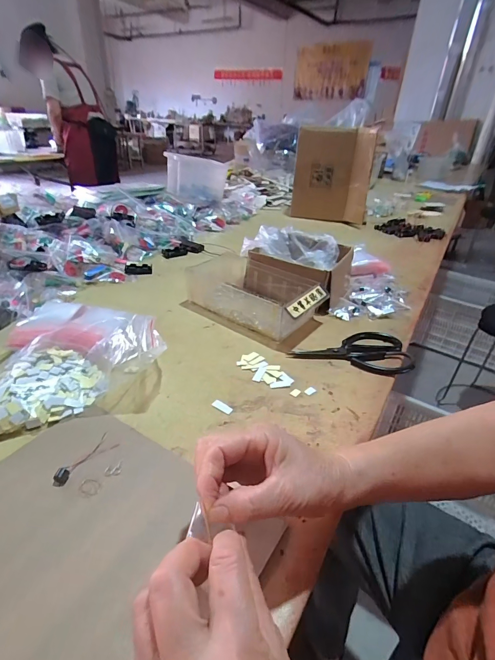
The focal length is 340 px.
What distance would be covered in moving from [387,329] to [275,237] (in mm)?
294

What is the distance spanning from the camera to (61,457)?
1.192 feet

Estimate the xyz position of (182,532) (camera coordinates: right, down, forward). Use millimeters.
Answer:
(-57, 176, 300)

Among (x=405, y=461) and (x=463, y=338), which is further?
(x=463, y=338)

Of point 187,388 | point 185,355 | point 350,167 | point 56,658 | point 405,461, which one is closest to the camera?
point 56,658

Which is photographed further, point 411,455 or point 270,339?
point 270,339

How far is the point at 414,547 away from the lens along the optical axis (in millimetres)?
477

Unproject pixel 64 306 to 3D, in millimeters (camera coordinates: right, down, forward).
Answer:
(-309, -39, 582)

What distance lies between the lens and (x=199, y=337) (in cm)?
56.9

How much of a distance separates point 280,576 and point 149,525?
0.393 feet

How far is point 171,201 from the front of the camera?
106.2 cm

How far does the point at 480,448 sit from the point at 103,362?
458 mm

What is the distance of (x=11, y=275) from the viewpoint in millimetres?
660

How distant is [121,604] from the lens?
0.26 metres

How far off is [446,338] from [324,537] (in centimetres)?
181.3

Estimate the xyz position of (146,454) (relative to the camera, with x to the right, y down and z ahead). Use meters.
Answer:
(-0.109, 0.134, 0.371)

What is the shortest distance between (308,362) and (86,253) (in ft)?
1.77

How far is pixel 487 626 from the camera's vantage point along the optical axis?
0.28m

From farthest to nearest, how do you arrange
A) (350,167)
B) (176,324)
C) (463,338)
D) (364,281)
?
(463,338) > (350,167) > (364,281) > (176,324)

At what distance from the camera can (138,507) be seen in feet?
1.05

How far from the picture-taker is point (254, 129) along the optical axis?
195.0 cm

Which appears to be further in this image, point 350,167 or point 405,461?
point 350,167

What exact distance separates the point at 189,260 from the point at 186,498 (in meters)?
0.65
